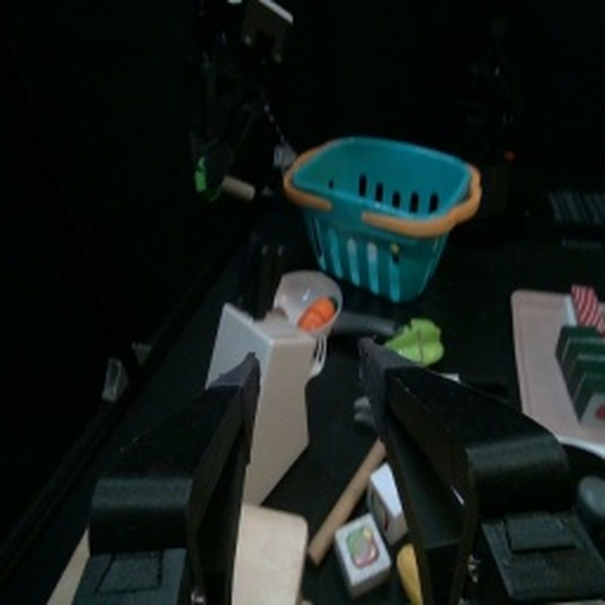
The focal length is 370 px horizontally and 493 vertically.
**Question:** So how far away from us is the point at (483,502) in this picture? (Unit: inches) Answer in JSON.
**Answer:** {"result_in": 2.8}

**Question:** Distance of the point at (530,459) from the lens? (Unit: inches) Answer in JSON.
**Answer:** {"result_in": 2.8}

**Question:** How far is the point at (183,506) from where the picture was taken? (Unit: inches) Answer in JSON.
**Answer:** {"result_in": 2.7}

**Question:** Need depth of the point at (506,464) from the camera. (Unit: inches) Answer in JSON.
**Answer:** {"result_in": 2.8}

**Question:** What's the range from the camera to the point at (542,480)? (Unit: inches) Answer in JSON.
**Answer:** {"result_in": 2.8}

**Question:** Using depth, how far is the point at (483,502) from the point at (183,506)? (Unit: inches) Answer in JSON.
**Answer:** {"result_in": 2.2}

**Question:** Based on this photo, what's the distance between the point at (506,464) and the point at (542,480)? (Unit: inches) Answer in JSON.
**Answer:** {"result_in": 0.3}

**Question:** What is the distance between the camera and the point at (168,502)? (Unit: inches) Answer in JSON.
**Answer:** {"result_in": 2.7}

